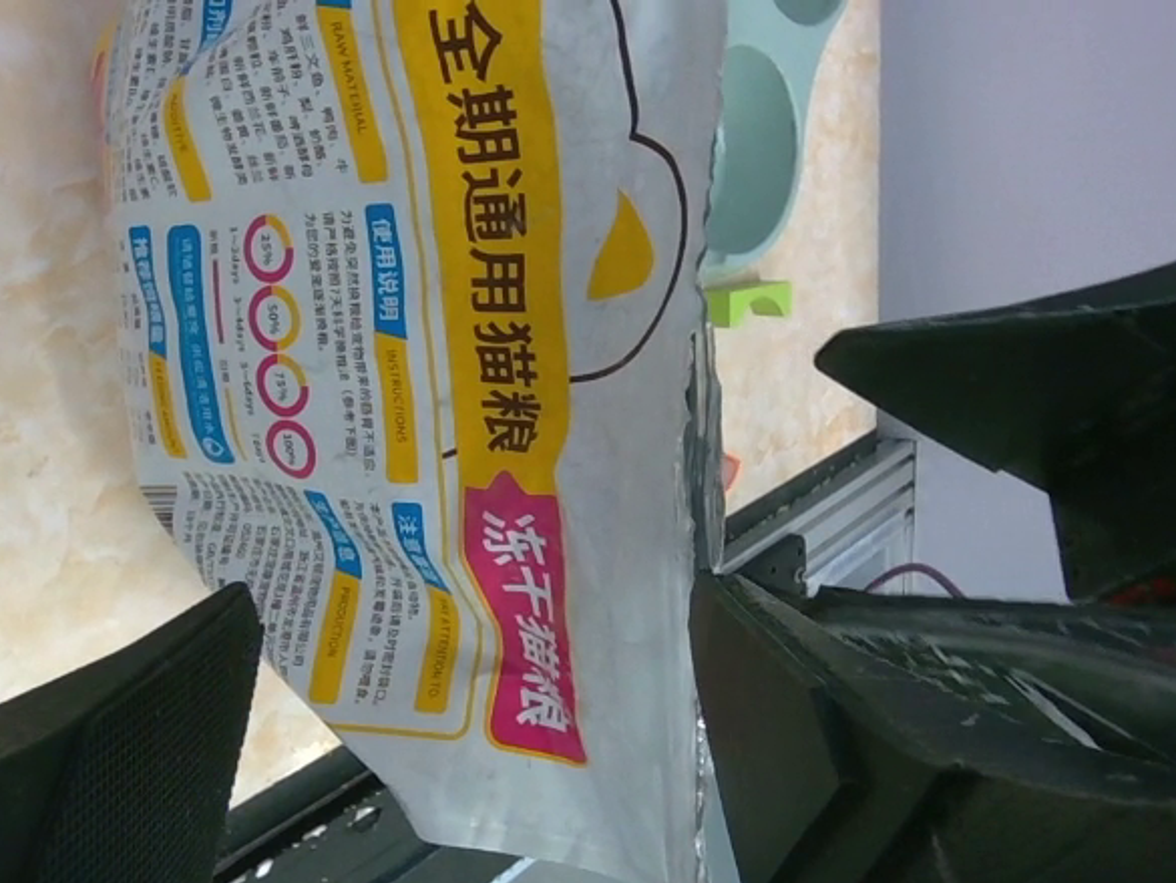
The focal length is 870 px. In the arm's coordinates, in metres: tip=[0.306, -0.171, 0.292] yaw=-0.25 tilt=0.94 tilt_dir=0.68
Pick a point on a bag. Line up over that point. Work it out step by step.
Bag: at (409, 169)
Spot straight below the gripper: (61, 440)
Gap right in the image ≈ 0.039 m
Gap up in the image ≈ 0.085 m
Image right, in the arm's axes = (cos(yaw), sin(yaw)) = (cos(-0.25), sin(-0.25)) = (0.969, -0.247)
Image up, in the arm's axes = (-sin(yaw), cos(yaw)) = (0.247, 0.969)
Move = gap right * image right + gap up * image up = 0.039 * (0.969, -0.247) + 0.085 * (0.247, 0.969) = (0.059, 0.073) m
New position = tip + move = (0.306, -0.171) + (0.059, 0.073) = (0.365, -0.098) m
Length of the move = sqrt(0.059^2 + 0.073^2) = 0.094 m
Already lined up (within 0.02 m)? 0.094 >= 0.02, so no
